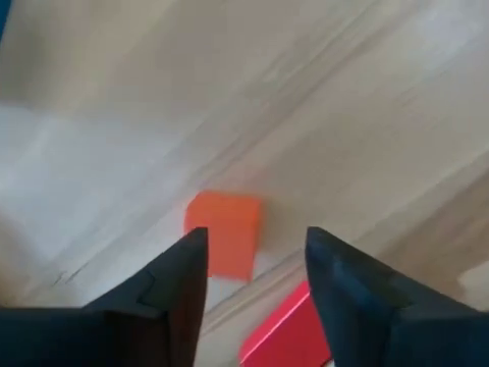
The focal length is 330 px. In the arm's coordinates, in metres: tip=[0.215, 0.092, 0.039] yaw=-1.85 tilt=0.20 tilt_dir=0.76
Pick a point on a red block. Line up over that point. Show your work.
Red block: at (284, 326)
Going straight down, the gripper lands at: (271, 197)
Offset right in the image ≈ 0.009 m
Offset up in the image ≈ -0.067 m
Image right, in the arm's axes = (cos(yaw), sin(yaw)) = (cos(-1.85), sin(-1.85)) = (-0.276, -0.961)
Image up, in the arm's axes = (-sin(yaw), cos(yaw)) = (0.961, -0.276)
Move = offset right · image right + offset up · image up = 0.009 · (-0.276, -0.961) + (-0.067) · (0.961, -0.276) = (-0.067, 0.010) m
New position = tip + move = (0.215, 0.092) + (-0.067, 0.010) = (0.148, 0.102) m
Distance to move = √((-0.067)² + 0.010²) = 0.068 m
Lined up before the move (within 0.02 m)? 0.068 ≥ 0.02, so no
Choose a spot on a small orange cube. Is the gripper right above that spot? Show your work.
Small orange cube: at (223, 234)
Going straight down, the gripper lands at: (271, 197)
Offset right in the image ≈ -0.022 m
Offset up in the image ≈ -0.016 m
Image right, in the arm's axes = (cos(yaw), sin(yaw)) = (cos(-1.85), sin(-1.85)) = (-0.276, -0.961)
Image up, in the arm's axes = (-sin(yaw), cos(yaw)) = (0.961, -0.276)
Move = offset right · image right + offset up · image up = -0.022 · (-0.276, -0.961) + (-0.016) · (0.961, -0.276) = (-0.009, 0.026) m
New position = tip + move = (0.215, 0.092) + (-0.009, 0.026) = (0.206, 0.118) m
Distance to move = √((-0.009)² + 0.026²) = 0.028 m
Lined up (within 0.02 m)? 0.028 ≥ 0.02, so no
